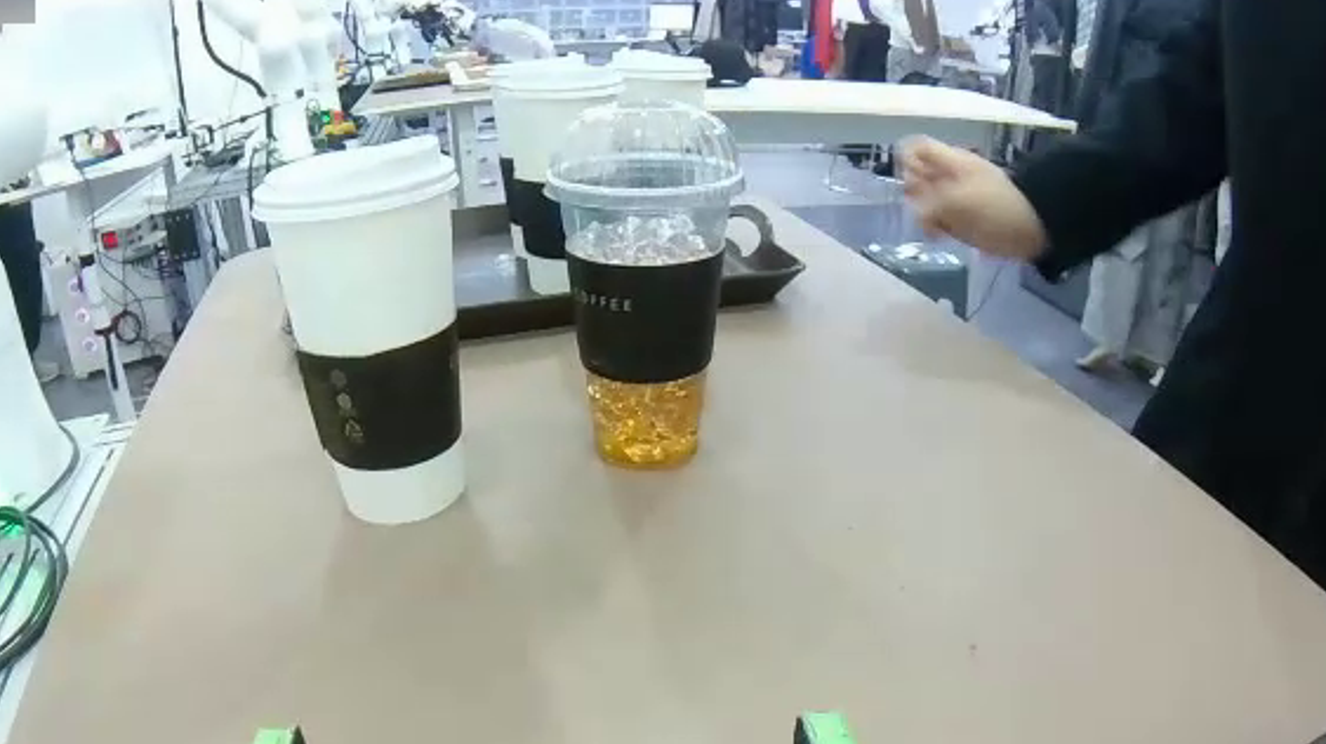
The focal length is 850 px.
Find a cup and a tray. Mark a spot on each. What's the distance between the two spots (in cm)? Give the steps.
Cup: pixel (644, 177), depth: about 35.2 cm
Tray: pixel (486, 229), depth: about 79.5 cm
Difference in the image plane: about 18.8 cm
Depth difference = 79.5 - 35.2 = 44.3 cm
Straight-line distance = sqrt(difference in the image plane^2 + depth difference^2) = sqrt(18.8^2 + 44.3^2) = 48.1 cm
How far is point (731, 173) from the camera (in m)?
0.358
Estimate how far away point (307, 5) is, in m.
2.090
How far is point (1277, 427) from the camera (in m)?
0.409
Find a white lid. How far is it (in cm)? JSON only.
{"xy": [354, 182], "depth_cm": 30.7}
